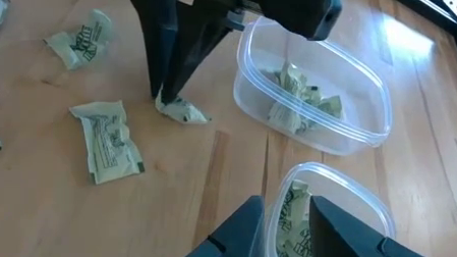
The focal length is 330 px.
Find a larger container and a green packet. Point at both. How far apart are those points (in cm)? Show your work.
Larger container: at (270, 46), depth ≈ 31.7 cm
Green packet: at (114, 155), depth ≈ 20.8 cm
Difference in the image plane ≈ 14.4 cm
Depth difference = 31.7 - 20.8 = 10.9 cm
Total distance = √(difference in the image plane² + depth difference²) = √(14.4² + 10.9²) = 18.1 cm
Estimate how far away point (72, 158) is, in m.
0.199
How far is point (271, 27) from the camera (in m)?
0.294
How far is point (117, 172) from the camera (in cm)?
20.5
